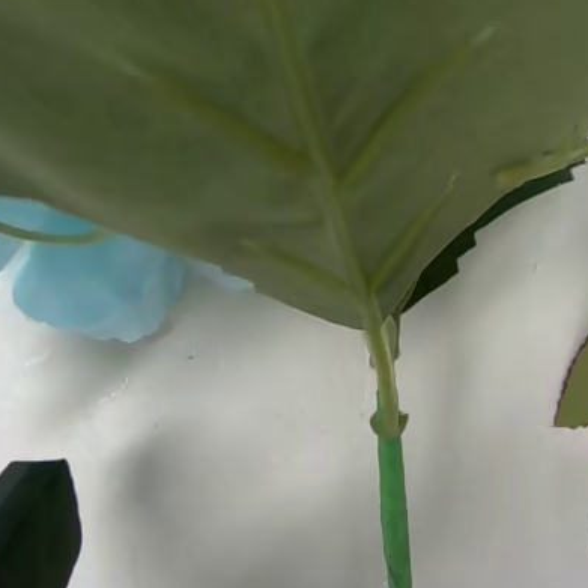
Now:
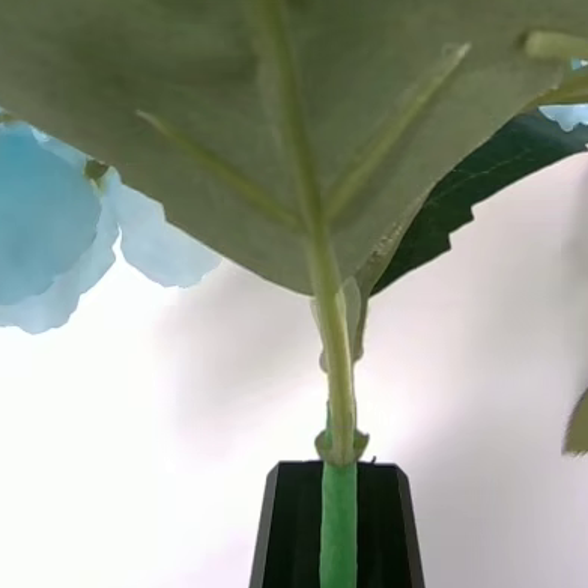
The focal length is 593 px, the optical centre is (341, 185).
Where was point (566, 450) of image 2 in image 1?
[559, 423]
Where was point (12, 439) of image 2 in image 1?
out of view
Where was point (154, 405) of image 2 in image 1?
out of view
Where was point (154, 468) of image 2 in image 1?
out of view
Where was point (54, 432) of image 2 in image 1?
out of view
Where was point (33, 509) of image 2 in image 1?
out of view
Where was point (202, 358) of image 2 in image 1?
out of view
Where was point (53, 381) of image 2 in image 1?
out of view
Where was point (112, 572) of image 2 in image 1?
out of view
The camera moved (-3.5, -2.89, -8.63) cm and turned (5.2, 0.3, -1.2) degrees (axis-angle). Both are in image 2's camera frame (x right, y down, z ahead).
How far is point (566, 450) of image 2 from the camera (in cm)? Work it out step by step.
In image 1: (559, 423)
Lens distortion: small
With the camera's turn undone = (559, 423) rotated by (-5.2, -0.3, 1.2) degrees = (559, 492)
Parallax in y = 492 − 450 = 42 px
Pixels from centre = 492 − 185 = 307 px
Depth = (focal length × move down − pixels from centre × move ahead) ÷ parallax = (593 × (-2.89) − 307 × (-8.63)) ÷ 42 = (-1713.77 − (-2649.41)) ÷ 42 = 935.64 ÷ 42 = 22.3 cm
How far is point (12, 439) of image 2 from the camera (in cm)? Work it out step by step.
In image 1: out of view, so can't triangulate
Depth ≈ 19.1 cm
